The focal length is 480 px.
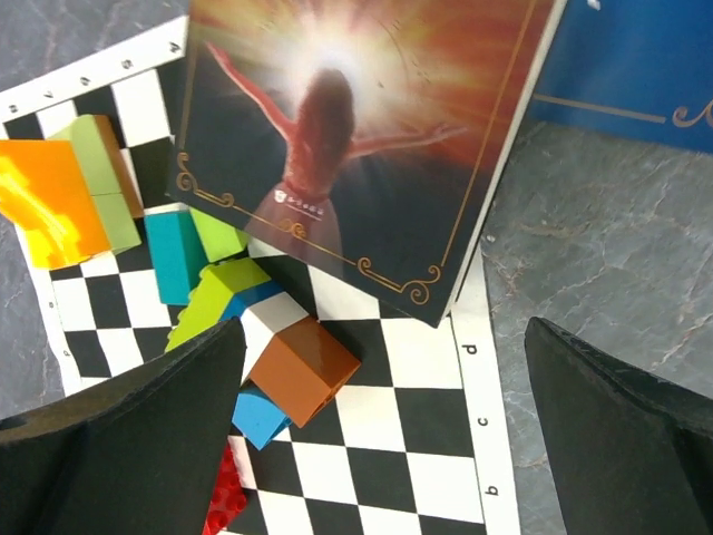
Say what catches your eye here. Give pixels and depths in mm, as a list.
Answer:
- red glowing cover (358, 145): 179 mm
- chessboard (413, 457): 250 mm
- blue book (670, 56): 135 mm

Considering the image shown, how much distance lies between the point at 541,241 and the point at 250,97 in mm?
134

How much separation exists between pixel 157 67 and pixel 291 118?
0.13 metres

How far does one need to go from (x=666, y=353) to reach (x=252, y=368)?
18.7 cm

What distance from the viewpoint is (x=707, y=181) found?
16.5 centimetres

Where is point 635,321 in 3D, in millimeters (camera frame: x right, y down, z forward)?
(114, 22, 187)

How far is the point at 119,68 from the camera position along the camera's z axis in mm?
284

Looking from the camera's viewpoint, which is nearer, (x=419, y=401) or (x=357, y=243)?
(x=357, y=243)

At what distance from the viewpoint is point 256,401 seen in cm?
24.9

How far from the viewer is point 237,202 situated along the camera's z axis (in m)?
0.21

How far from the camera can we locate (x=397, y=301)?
0.606ft

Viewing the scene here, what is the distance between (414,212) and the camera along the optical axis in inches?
6.79

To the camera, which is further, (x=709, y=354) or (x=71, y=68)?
(x=71, y=68)

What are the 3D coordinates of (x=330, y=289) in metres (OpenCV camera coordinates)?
(-0.013, 0.011, 0.250)

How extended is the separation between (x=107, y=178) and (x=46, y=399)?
222mm

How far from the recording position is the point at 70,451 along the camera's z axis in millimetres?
70

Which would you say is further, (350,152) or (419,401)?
(419,401)

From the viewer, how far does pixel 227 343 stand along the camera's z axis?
133 millimetres
